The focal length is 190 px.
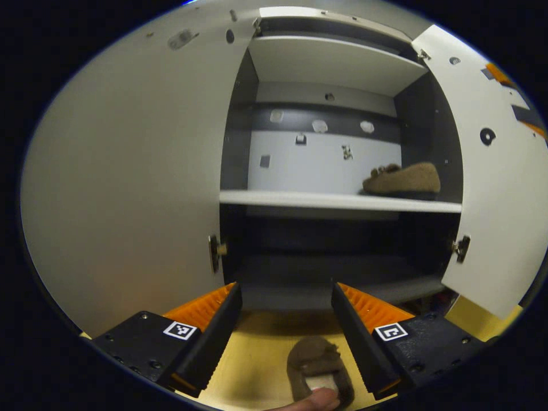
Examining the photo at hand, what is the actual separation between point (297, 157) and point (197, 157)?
37.9cm

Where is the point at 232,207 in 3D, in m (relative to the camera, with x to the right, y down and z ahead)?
(-0.078, 0.004, 0.338)

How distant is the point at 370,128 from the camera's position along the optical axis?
0.47 m

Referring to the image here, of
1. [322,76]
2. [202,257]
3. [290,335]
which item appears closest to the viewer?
[202,257]

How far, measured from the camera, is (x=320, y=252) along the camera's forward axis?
0.48 meters

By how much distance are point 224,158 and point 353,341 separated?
13.47 inches

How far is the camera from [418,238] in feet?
1.16

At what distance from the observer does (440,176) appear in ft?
0.94

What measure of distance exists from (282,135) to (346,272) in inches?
17.87

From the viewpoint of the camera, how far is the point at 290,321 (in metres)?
0.32

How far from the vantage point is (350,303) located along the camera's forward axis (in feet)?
0.34

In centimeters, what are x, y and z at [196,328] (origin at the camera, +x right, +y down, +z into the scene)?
(-4.3, 7.2, 6.8)

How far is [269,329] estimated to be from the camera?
0.29 m

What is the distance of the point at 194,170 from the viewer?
0.600 ft

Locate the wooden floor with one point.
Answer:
[260, 359]

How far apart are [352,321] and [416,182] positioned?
30.8 cm

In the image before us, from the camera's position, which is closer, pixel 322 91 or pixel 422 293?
pixel 422 293

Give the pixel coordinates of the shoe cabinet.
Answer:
[322,63]

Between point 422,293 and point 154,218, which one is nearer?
point 154,218
